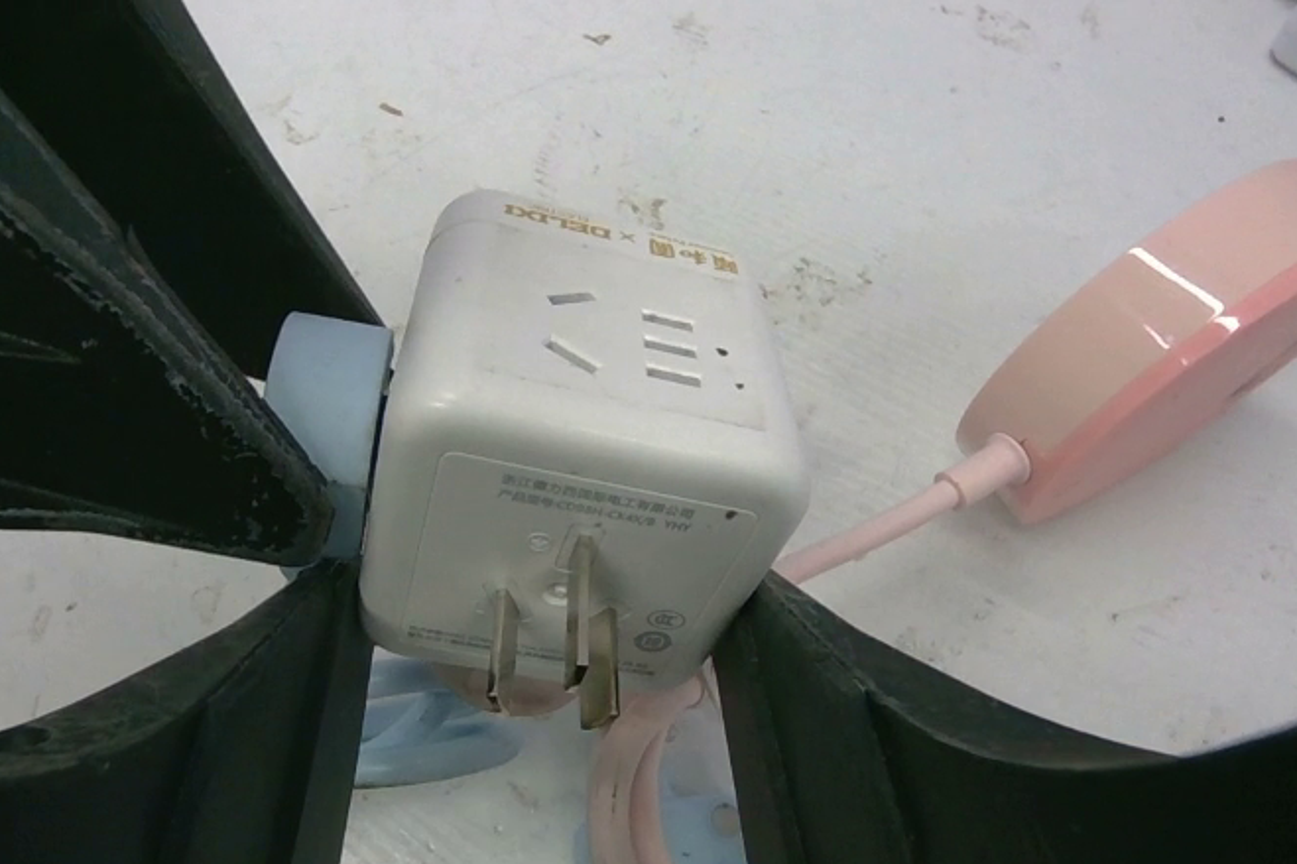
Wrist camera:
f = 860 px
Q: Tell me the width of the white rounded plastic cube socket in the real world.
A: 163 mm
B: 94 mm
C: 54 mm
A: C: 54 mm
